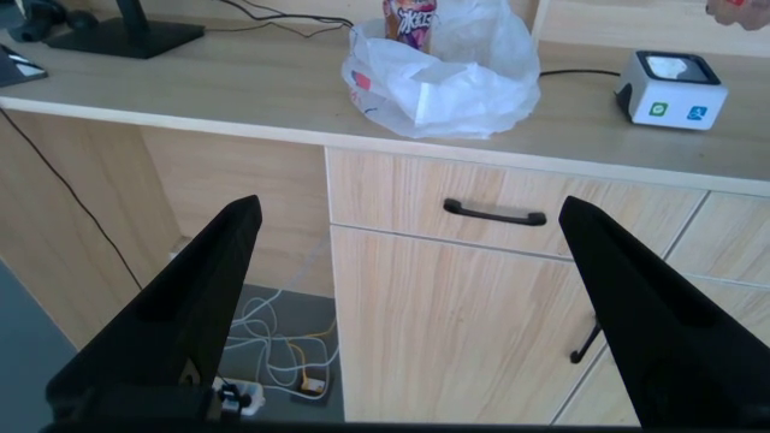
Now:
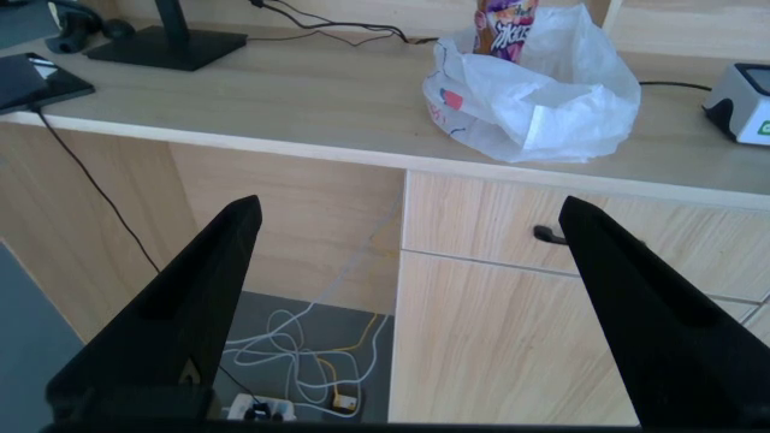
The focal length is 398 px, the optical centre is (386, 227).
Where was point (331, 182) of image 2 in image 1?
[297, 170]
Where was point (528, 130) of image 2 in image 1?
[417, 106]
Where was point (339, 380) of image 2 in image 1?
[308, 363]
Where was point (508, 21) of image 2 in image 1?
[408, 7]
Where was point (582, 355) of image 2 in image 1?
[508, 327]
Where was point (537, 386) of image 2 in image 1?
[472, 359]
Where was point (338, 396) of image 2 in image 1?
[307, 379]
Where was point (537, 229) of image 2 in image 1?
[446, 201]
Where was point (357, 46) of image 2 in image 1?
[309, 37]
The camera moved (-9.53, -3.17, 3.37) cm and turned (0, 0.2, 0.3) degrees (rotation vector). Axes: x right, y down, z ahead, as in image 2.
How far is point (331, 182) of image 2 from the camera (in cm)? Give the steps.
In image 1: (297, 170)
Lens distortion: small
Corrected for the turn = (297, 170) rotated by (0, -0.2, -0.3) degrees = (295, 170)
Disparity in x = 295 - 331 = -36 px
Pixels from centre = 295 - 386 = -91 px
Depth = (focal length * move right - pixels from centre * move ahead) / disparity = (398 * (-9.53) - (-91) * 3.37) / (-36) = (-3792.94 - (-306.67)) / (-36) = -3486.27 / (-36) = 96.8 cm
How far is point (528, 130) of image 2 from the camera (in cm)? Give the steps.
In image 1: (417, 106)
Lens distortion: small
Corrected for the turn = (417, 106) rotated by (0, -0.2, -0.3) degrees = (415, 106)
Disparity in x = 415 - 528 = -113 px
Pixels from centre = 415 - 386 = 29 px
Depth = (focal length * move right - pixels from centre * move ahead) / disparity = (398 * (-9.53) - 29 * 3.37) / (-113) = (-3792.94 - 97.73) / (-113) = -3890.67 / (-113) = 34.4 cm
